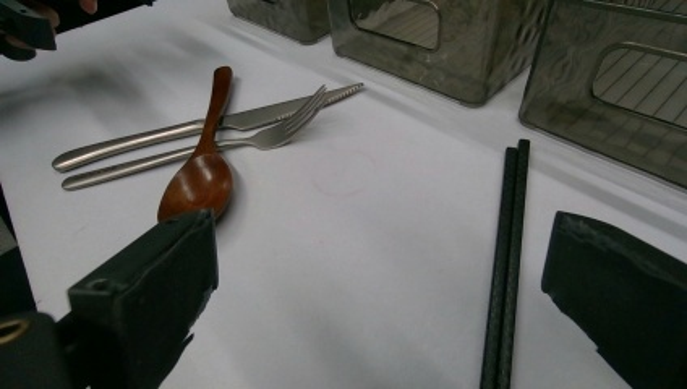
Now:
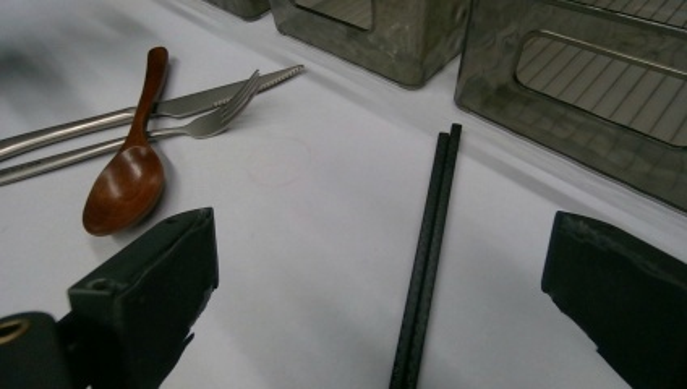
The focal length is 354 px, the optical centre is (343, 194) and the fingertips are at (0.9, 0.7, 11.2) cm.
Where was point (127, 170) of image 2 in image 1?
[198, 176]
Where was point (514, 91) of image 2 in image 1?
[587, 105]
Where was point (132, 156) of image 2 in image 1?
[203, 162]
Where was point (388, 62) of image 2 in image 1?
[449, 81]
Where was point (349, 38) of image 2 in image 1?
[409, 58]
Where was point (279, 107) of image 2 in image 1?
[341, 122]
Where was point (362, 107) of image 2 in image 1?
[423, 123]
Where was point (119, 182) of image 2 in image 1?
[191, 186]
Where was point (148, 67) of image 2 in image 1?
[214, 84]
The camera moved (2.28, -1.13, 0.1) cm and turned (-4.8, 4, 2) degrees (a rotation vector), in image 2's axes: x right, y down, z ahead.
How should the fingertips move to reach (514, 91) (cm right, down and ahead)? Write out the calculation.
Match in image 1: (587, 105)
Lens distortion: small
With the camera's turn undone = (587, 105) rotated by (4.8, -4, -2) degrees = (554, 69)
Disparity in x = 554 - 514 = 40 px
Pixels from centre = 554 - 343 = 211 px
Depth = (focal length × move right - pixels from centre × move ahead) / disparity = (354 × 2.28 - 211 × 0.1) / 40 = (807.12 - 21.1) / 40 = 786.02 / 40 = 19.7 cm
Right of the camera ≈ 9.6 cm
Down from the camera ≈ -5.8 cm
From the fingertips = (right, down, depth) - fingertips = (9.6, -5.8, 19.7) - (0.9, 0.7, 11.2) = (8.7, -6.5, 8.5) cm
Would the fingertips close on that exact spot? no
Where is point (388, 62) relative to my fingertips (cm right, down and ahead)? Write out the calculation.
Match in image 1: (449, 81)
Lens distortion: small
With the camera's turn undone = (449, 81) rotated by (4.8, -4, -2) degrees = (421, 46)
Disparity in x = 421 - 388 = 33 px
Pixels from centre = 421 - 343 = 78 px
Depth = (focal length × move right - pixels from centre × move ahead) / disparity = (354 × 2.28 - 78 × 0.1) / 33 = (807.12 - 7.8) / 33 = 799.32 / 33 = 24.2 cm
Right of the camera = (x - centre x) × depth / focal length = (388 - 343) × 24.2 / 354 = 3.1 cm
Down from the camera = (y - centre y) × depth / focal length = (62 - 194) × 24.2 / 354 = -9.0 cm
From the fingertips = (right, down, depth) - fingertips = (3.1, -9.0, 24.2) - (0.9, 0.7, 11.2) = (2.2, -9.7, 13.0) cm
Would the fingertips close on that exact spot? no
